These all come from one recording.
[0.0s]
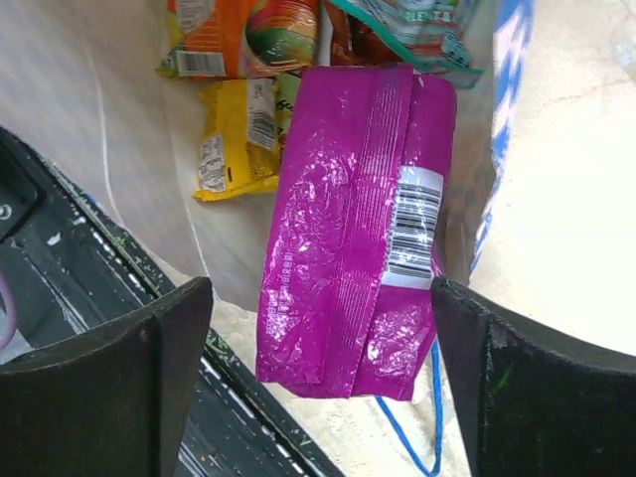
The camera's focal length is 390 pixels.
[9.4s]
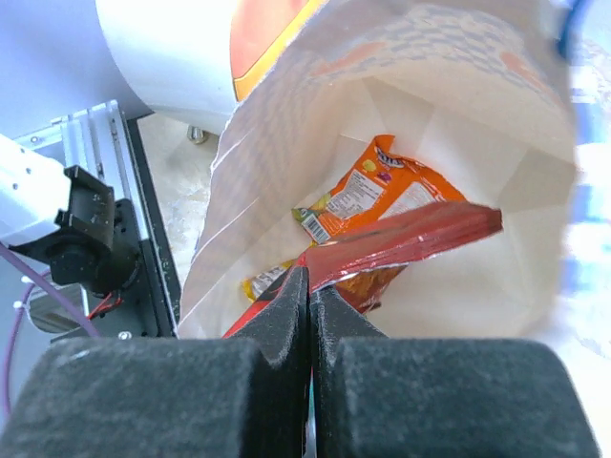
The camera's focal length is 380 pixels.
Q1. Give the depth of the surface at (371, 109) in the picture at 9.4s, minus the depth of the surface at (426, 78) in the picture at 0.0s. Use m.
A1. 0.242 meters

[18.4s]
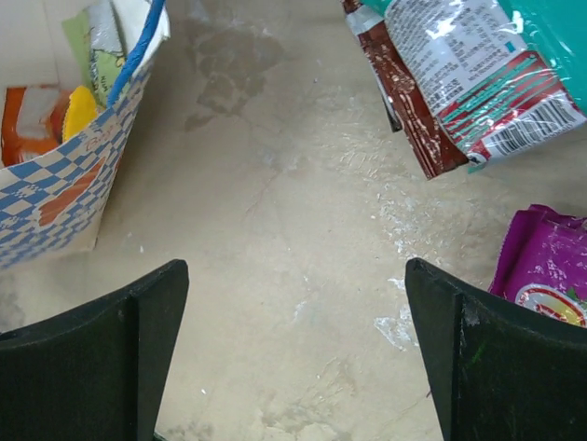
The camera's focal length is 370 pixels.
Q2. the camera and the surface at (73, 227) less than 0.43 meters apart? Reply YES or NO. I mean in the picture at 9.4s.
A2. YES

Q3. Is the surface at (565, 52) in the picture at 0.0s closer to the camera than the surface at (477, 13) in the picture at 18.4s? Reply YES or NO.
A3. NO

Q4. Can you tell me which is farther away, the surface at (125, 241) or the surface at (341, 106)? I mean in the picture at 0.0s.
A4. the surface at (125, 241)

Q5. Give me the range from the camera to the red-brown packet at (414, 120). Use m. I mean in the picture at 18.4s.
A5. approx. 0.204 meters

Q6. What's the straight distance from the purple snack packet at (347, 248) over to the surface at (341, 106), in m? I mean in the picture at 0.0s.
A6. approx. 0.056 meters

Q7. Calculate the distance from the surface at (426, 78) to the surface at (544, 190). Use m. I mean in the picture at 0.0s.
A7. approx. 0.168 meters

